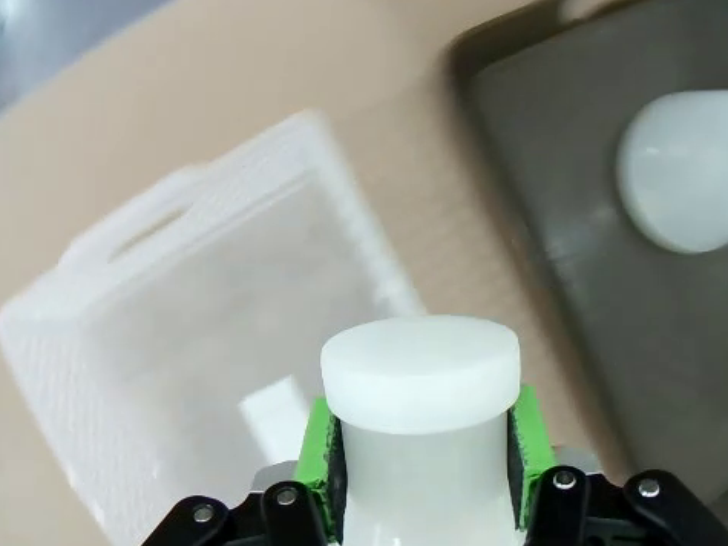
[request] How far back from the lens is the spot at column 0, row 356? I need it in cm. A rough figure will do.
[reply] 34 cm
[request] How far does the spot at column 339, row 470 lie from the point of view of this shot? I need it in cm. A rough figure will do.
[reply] 13 cm
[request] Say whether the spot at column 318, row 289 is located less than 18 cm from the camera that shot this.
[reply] no
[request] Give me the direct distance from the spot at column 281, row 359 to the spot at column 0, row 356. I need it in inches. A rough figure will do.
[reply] 8 in
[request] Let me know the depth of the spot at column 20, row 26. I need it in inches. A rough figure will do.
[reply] 47 in
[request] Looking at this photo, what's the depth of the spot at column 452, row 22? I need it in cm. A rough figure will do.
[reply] 33 cm
